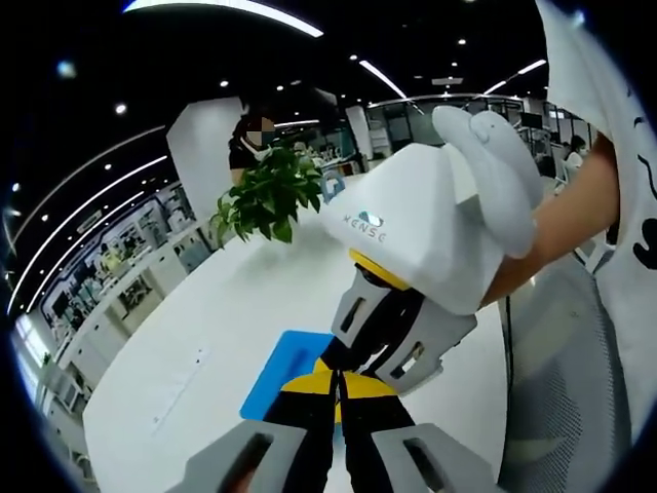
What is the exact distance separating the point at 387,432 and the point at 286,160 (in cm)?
66.5

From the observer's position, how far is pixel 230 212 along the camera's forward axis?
56.6 cm

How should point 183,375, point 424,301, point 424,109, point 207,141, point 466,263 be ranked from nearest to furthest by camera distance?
point 466,263 → point 424,301 → point 183,375 → point 207,141 → point 424,109

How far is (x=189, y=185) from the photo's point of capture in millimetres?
2461

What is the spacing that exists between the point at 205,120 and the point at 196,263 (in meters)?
2.17

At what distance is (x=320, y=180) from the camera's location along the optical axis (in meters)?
0.65

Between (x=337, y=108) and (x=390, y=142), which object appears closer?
(x=337, y=108)

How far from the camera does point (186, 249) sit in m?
3.03

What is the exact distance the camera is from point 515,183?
4.3cm

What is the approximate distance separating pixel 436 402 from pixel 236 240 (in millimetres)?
1102

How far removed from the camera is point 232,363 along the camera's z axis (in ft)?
1.22

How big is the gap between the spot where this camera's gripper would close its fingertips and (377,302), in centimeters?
4.2

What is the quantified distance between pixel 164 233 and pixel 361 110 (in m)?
4.97

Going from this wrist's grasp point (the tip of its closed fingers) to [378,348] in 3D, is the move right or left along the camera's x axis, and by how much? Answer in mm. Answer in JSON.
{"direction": "right", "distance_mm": 24}

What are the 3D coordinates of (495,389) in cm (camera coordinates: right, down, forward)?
(21.2, 17.0, 20.1)

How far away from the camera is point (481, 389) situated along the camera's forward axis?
21.1cm

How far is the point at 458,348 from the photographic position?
11.03 inches

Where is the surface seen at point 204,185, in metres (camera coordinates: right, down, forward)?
(-1.907, -1.119, 2.481)

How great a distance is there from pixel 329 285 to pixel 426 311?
1.343 ft

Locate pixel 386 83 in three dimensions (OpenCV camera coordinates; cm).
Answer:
(108.7, -422.0, 366.1)

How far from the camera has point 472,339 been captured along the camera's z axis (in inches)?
11.11

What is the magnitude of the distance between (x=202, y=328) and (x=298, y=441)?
0.59 metres

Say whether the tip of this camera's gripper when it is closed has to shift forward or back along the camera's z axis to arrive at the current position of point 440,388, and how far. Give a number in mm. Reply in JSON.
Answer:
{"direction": "forward", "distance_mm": 123}

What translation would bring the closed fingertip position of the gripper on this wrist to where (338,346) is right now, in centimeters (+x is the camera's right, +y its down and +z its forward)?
(-0.5, -0.1, 3.0)

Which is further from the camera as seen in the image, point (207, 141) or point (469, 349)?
point (207, 141)

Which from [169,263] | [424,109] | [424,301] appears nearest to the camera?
[424,301]

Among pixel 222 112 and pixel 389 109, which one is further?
pixel 389 109
